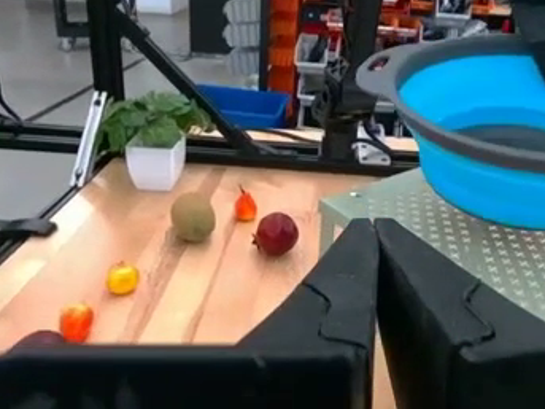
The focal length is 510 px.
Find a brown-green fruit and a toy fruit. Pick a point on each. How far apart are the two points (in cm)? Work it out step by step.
Brown-green fruit: pixel (193, 212), depth ≈ 59.7 cm
Toy fruit: pixel (277, 234), depth ≈ 58.0 cm
Difference across the image ≈ 10.2 cm
Depth difference = 59.7 − 58.0 = 1.7 cm
Straight-line distance = √(difference across the image² + depth difference²) = √(10.2² + 1.7²) = 10.3 cm
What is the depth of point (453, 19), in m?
2.297
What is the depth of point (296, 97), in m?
2.839
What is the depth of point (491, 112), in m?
0.438
